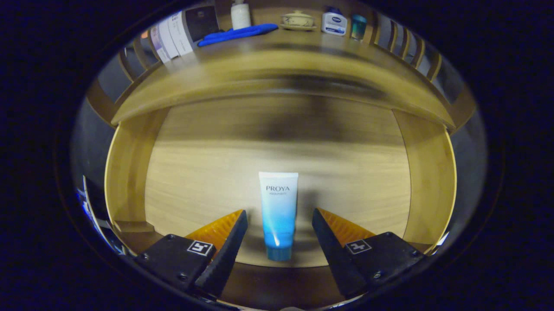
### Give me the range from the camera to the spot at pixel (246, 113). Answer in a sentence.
The z-distance from the camera to the spot at pixel (246, 113) is 19.0 centimetres.

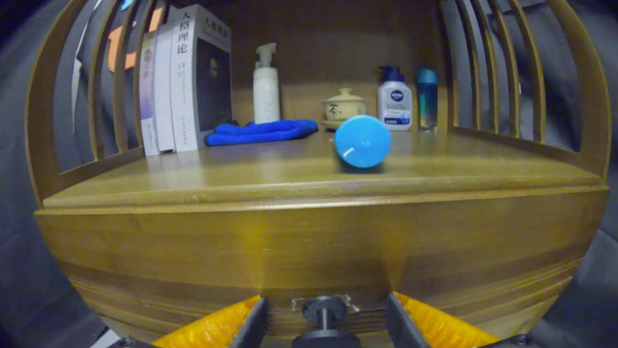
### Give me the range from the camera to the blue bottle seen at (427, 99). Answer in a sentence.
The z-distance from the camera to the blue bottle seen at (427, 99) is 50.0 centimetres.

